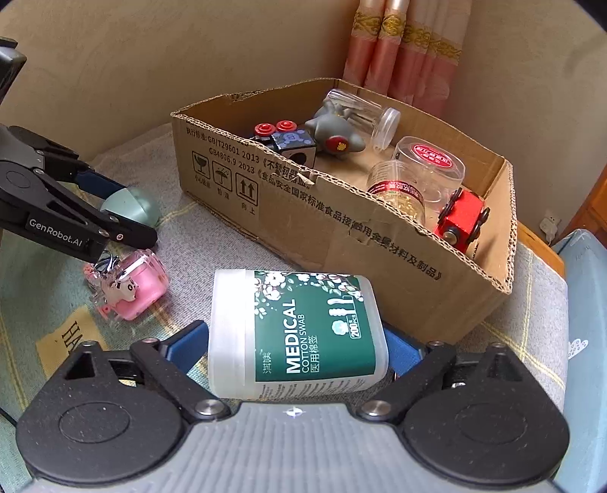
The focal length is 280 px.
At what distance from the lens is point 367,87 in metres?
0.53

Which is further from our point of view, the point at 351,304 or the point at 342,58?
the point at 342,58

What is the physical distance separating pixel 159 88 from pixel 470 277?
1.351ft

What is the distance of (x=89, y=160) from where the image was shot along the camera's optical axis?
28.1cm

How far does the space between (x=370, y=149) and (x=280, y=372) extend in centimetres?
28.3

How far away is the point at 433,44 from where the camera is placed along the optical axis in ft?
1.75

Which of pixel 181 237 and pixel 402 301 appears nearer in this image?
pixel 402 301

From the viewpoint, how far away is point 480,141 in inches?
36.69

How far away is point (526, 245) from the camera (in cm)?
26.6

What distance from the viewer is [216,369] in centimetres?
10.2

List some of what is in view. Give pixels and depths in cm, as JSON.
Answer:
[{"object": "earbud case", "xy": [132, 206], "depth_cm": 19.2}, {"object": "white cotton swab box", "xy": [296, 334], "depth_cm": 12.2}, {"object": "pink keychain toy", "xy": [129, 288], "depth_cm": 14.5}, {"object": "red wooden car", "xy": [461, 219], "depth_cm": 16.3}]

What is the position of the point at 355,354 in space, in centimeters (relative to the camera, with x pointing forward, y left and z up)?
(12.1, -2.7, -4.2)

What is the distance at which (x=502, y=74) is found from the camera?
0.69 meters

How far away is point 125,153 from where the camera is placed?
11.00 inches

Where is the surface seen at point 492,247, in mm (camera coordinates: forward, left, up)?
(166, -141, 9)

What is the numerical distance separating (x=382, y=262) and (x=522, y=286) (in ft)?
0.67

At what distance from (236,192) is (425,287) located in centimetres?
13.5

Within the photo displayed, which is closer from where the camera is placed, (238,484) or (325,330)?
(238,484)
